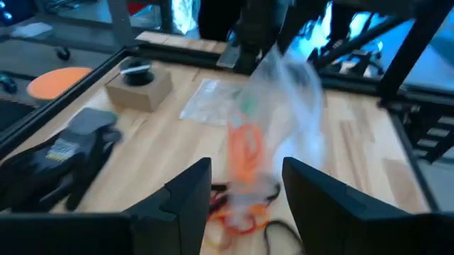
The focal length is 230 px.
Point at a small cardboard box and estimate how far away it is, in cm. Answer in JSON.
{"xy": [142, 98], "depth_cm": 48.4}
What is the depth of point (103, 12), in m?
3.100
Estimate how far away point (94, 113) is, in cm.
45.9
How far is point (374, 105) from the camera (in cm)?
57.2
